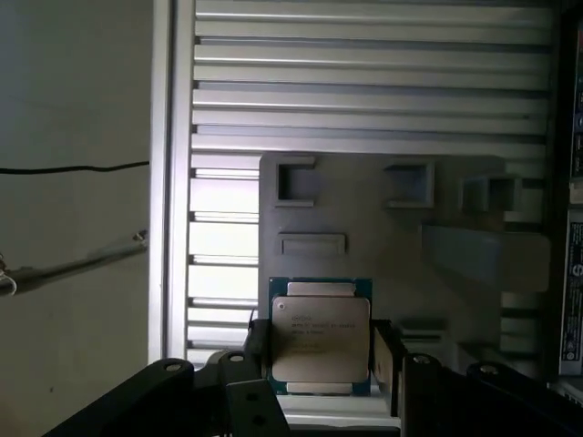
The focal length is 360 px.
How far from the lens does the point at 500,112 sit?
31.8 cm

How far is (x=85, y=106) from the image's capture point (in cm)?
116.8

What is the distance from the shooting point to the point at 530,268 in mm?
180

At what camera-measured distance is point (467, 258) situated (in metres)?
0.219

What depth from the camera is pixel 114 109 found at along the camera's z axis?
1.165 meters

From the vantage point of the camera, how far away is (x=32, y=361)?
1.210 m

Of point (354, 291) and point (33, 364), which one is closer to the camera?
point (354, 291)

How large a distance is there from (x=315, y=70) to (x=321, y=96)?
0.95 inches

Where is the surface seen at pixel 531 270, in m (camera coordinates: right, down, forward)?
(0.121, 0.024, 0.180)

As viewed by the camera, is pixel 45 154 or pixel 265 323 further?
pixel 45 154

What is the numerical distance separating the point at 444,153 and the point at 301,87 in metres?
0.141

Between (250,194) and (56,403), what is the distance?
4.400 feet

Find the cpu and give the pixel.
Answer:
[321, 339]

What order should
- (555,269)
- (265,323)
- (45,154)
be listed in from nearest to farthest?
(265,323)
(555,269)
(45,154)

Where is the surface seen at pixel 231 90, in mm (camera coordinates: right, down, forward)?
(-54, -119, 323)

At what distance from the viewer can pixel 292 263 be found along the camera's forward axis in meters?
0.319

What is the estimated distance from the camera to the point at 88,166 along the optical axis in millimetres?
1175

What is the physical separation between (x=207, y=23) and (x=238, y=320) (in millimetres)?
272
